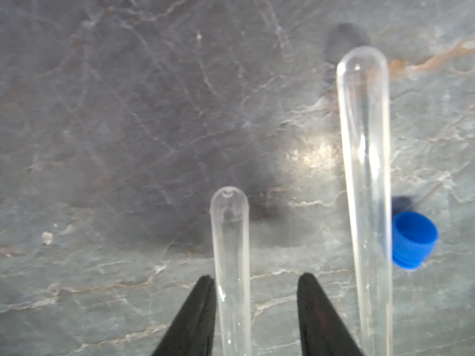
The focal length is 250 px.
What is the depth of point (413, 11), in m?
0.07
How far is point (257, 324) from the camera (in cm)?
12.8
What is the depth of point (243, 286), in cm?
11.3
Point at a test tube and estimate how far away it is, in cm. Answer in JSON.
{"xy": [363, 68], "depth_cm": 7.2}
